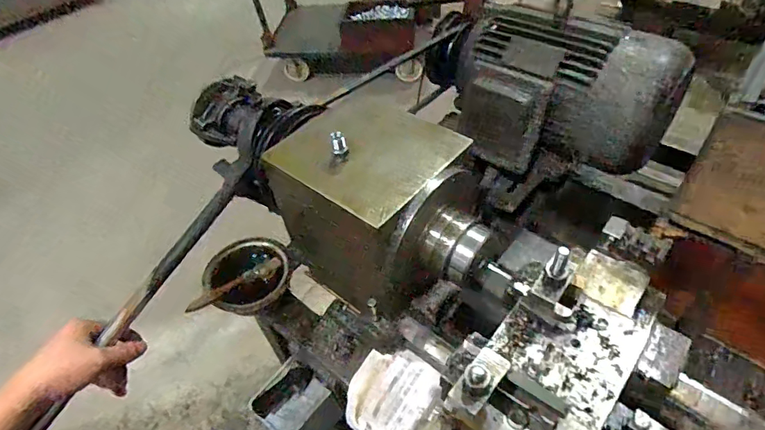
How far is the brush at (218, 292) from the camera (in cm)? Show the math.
Edge pixels: (184, 312), (281, 261)
Physical size across the line of sight: about 16.4 cm
Size in pixels = sqrt((281 - 184)^2 + (312 - 261)^2) = 110 px
Focal length: about 450 px
Depth = focal length * physical size / size in pixels = 450 * 16.4 / 110 = 67.1 cm
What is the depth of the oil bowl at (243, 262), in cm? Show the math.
Edge pixels: (201, 276), (291, 276)
Physical size across the line of sight: about 13.7 cm
Size in pixels = 291 - 201 = 90 px
Depth = focal length * physical size / size in pixels = 450 * 13.7 / 90 = 68.5 cm
